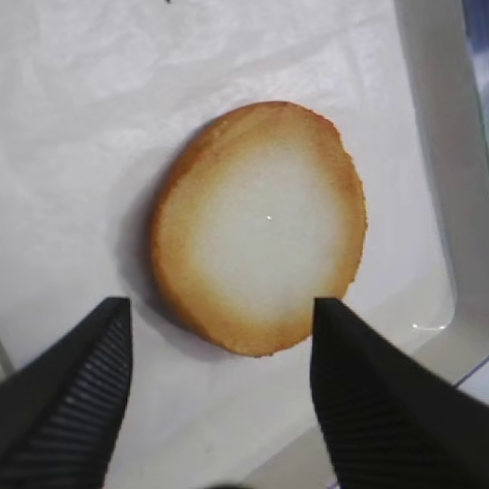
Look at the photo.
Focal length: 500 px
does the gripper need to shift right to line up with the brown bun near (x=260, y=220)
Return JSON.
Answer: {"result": true}
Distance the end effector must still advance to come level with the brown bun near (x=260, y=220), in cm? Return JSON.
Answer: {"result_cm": 7.6}
